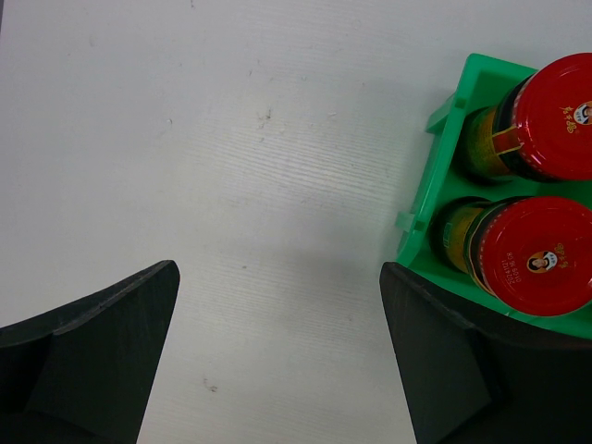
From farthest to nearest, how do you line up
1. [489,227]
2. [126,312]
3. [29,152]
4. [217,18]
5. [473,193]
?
[29,152] → [217,18] → [473,193] → [489,227] → [126,312]

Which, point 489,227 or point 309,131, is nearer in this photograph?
point 489,227

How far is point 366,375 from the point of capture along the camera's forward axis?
13.65 inches

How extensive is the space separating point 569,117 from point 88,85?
0.398 metres

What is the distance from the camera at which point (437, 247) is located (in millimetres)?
302

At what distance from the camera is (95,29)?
0.353 meters

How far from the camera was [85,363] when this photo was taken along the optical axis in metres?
0.084

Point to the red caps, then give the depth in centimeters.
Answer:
[536,254], 19.1 centimeters

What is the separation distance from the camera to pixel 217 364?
0.363m

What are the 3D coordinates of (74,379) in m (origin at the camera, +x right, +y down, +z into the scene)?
(-0.049, 0.034, 0.080)

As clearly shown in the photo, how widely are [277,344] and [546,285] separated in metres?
0.237

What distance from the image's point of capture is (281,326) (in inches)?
13.88

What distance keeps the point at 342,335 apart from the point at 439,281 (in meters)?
0.107

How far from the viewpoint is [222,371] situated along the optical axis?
36.3cm

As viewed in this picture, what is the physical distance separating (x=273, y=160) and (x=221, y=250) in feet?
0.329

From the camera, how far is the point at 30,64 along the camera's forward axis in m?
0.364

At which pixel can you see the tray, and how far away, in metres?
(418,222), 0.256 metres

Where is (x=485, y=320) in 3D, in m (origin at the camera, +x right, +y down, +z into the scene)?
(0.045, 0.022, 0.085)

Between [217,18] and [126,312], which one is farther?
[217,18]
